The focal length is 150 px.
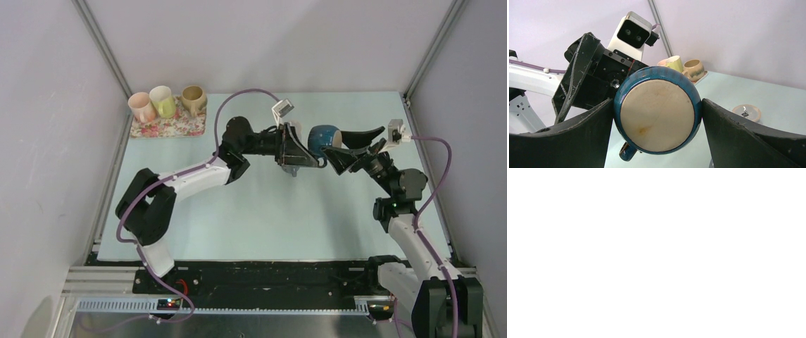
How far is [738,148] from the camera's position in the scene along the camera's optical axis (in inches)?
3.14

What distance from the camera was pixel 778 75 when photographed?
53.1 cm

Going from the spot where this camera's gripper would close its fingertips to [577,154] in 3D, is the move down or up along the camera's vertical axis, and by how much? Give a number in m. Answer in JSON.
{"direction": "down", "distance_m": 0.020}

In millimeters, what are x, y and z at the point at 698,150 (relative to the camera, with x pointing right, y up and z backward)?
(118, -194, -443)

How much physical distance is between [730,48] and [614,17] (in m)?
0.605

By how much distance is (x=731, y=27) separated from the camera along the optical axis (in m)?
0.579

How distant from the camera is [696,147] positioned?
455mm

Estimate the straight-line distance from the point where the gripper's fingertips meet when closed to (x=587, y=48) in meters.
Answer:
0.116

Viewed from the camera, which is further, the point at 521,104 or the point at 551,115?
the point at 551,115

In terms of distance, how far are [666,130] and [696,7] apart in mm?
677

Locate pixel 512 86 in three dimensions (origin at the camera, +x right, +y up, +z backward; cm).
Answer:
(-31.4, -0.4, -32.1)

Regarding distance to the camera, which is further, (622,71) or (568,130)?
(622,71)

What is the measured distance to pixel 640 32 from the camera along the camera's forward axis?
0.220m

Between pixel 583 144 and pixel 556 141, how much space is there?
2.5cm

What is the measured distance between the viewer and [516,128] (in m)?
0.400

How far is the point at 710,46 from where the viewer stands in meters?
0.717

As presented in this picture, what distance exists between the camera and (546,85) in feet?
1.033

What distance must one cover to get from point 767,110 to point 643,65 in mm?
450

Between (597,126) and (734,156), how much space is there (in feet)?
0.289

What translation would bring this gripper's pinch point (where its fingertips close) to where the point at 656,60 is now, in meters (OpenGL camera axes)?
(-0.013, 0.177, -0.861)

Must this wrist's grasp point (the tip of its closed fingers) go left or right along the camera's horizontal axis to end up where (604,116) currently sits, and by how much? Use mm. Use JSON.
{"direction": "left", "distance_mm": 42}

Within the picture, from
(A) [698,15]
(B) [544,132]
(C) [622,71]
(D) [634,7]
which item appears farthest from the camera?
(D) [634,7]

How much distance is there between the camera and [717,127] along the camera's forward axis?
108mm

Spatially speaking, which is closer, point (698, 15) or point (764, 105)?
point (764, 105)

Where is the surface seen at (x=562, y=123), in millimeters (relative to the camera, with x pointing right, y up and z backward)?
(-55, -23, -86)

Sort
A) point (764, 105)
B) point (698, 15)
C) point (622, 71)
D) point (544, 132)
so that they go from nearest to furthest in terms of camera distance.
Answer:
point (544, 132)
point (622, 71)
point (764, 105)
point (698, 15)

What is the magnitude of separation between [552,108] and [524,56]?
0.270 m
